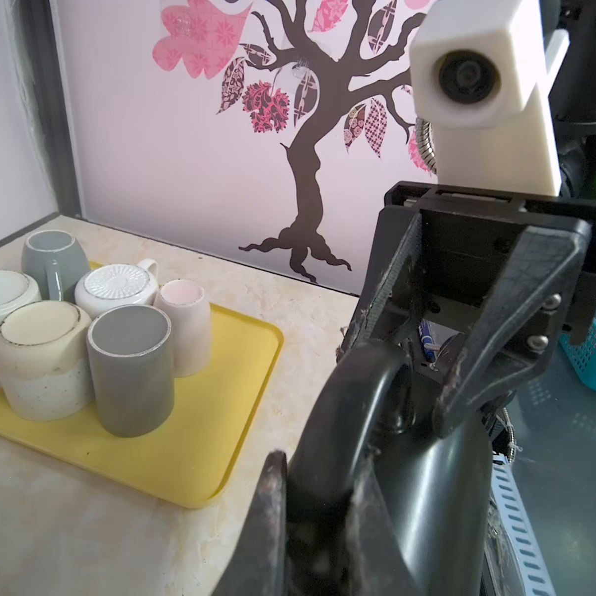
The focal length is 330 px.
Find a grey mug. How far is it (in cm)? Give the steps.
Position in the image: (127, 336)
Edges: (127, 305), (134, 436)
Size in the image = √((134 − 127)² + (436 − 305)²) = 131 px
Actual size ≈ 13.4 cm
Distance from the camera = focal length × actual size ÷ size in the image = 330 × 13.4 ÷ 131 = 33.8 cm
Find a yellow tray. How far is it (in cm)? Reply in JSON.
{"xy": [177, 462], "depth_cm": 35.7}
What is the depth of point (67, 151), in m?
0.671
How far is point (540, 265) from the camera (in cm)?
11.9
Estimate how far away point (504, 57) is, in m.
0.094
